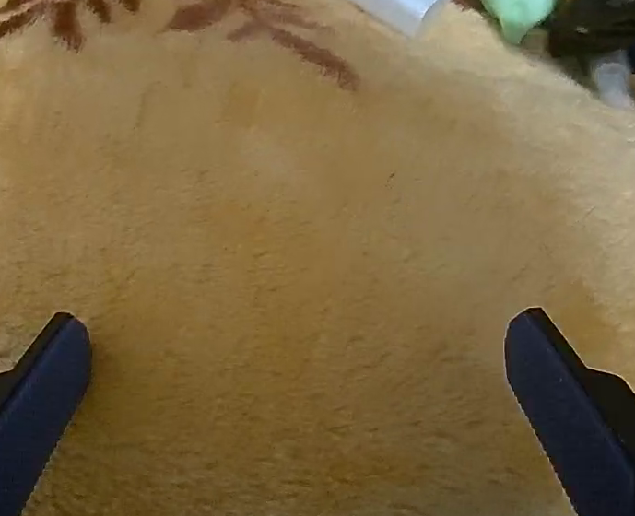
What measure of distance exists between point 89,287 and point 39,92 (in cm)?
7.1

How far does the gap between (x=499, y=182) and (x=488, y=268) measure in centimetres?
3.4

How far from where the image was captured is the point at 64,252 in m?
0.124

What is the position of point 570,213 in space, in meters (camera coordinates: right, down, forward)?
(0.076, -0.011, 0.159)

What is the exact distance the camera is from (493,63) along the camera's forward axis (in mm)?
244

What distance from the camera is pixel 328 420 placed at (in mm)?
117

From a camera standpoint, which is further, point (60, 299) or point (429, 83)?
point (429, 83)

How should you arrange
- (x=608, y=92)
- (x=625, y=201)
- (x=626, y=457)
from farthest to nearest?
(x=608, y=92) → (x=625, y=201) → (x=626, y=457)

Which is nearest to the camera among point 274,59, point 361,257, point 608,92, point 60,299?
point 60,299

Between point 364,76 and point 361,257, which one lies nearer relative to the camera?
point 361,257

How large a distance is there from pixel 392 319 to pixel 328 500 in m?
0.044

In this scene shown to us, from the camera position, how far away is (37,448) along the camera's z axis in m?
0.087

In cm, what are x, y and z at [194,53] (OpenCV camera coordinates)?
(-4.3, -7.1, 18.6)

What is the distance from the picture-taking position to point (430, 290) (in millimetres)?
135

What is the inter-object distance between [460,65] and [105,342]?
7.24 inches

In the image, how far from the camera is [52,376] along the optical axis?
95mm

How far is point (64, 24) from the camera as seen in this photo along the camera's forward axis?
7.35 inches

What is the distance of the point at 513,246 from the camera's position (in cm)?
14.6

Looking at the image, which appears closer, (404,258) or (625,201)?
(404,258)

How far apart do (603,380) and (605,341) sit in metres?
0.055

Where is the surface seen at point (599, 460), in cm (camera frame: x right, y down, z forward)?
(4.4, 3.3, 7.8)

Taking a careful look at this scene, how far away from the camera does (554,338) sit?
101mm
